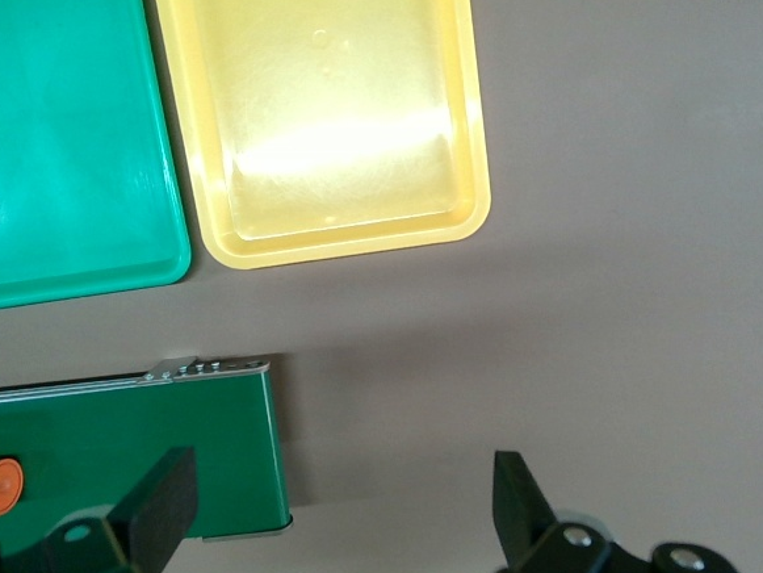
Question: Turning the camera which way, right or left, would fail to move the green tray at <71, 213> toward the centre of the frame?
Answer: Right.

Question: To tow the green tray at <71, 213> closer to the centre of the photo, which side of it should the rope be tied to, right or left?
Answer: Right.

